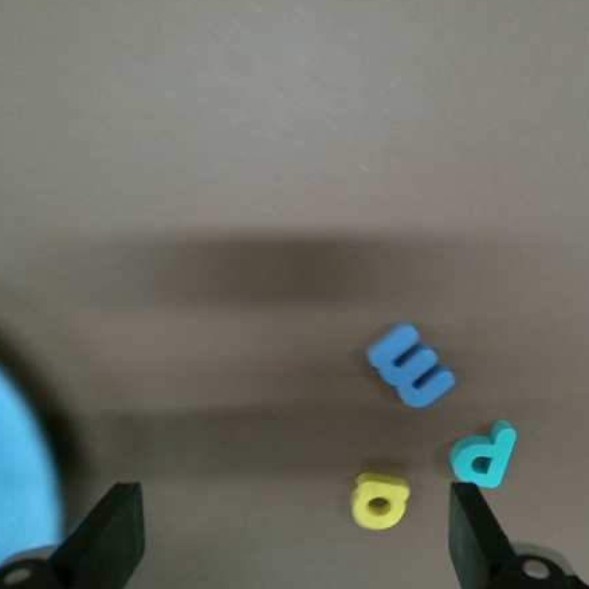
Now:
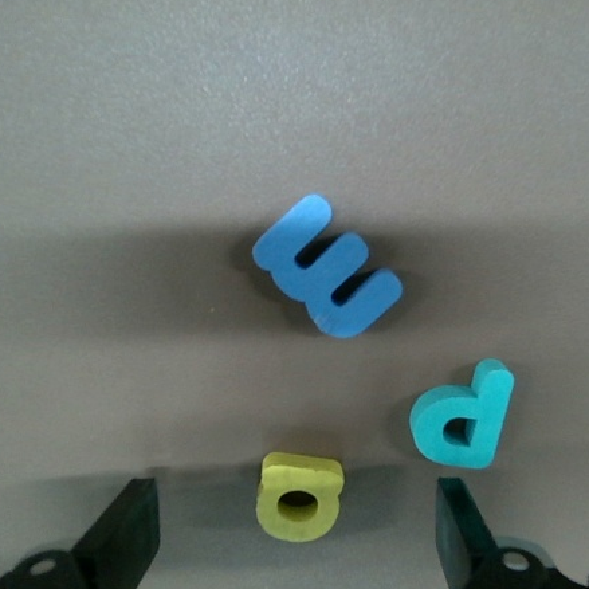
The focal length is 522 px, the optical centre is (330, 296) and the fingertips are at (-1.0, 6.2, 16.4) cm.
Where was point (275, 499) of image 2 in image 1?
[365, 502]
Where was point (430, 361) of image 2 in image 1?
[466, 421]
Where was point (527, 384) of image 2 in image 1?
[524, 437]
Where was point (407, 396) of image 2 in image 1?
[450, 441]
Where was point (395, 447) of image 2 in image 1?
[440, 472]
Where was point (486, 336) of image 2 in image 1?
[501, 407]
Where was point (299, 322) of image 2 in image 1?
[391, 395]
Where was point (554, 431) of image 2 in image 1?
[539, 466]
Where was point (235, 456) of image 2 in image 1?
[341, 474]
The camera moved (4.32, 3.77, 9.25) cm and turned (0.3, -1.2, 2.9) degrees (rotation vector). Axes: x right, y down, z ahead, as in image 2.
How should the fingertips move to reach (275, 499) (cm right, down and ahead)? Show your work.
Match in image 1: (365, 502)
Lens distortion: small
Corrected for the turn = (365, 502) rotated by (-0.3, 1.2, -2.9) degrees = (387, 503)
Parallax in x = 387 - 275 = 112 px
Pixels from centre = 387 - 330 = 57 px
Depth = (focal length * move right - pixels from centre * move ahead) / parallax = (522 * 4.32 - 57 * 9.25) / 112 = (2255.04 - 527.25) / 112 = 1727.79 / 112 = 15.4 cm
Right of the camera = (x - centre x) * depth / focal length = (275 - 330) * 15.4 / 522 = -1.6 cm
Down from the camera = (y - centre y) * depth / focal length = (499 - 296) * 15.4 / 522 = 6.0 cm
Offset = (right, down, depth) - fingertips = (-1.6, 6.0, 15.4) - (-1.0, 6.2, 16.4) = (-0.6, -0.2, -1.0) cm
Would closing now pinch that exact spot? yes
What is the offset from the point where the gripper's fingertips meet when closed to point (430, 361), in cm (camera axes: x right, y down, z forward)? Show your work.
Match in image 1: (466, 421)
Lens distortion: small
Corrected for the turn = (466, 421) rotated by (-0.3, 1.2, -2.9) degrees = (484, 417)
Parallax in y = 417 - 361 = 56 px
Pixels from centre = 417 - 296 = 121 px
Depth = (focal length * move down - pixels from centre * move ahead) / parallax = (522 * 3.77 - 121 * 9.25) / 56 = (1967.94 - 1119.25) / 56 = 848.69 / 56 = 15.2 cm
Right of the camera = (x - centre x) * depth / focal length = (430 - 330) * 15.2 / 522 = 2.9 cm
Down from the camera = (y - centre y) * depth / focal length = (361 - 296) * 15.2 / 522 = 1.9 cm
Offset = (right, down, depth) - fingertips = (2.9, 1.9, 15.2) - (-1.0, 6.2, 16.4) = (3.9, -4.3, -1.2) cm
Would closing now pinch that exact spot? no
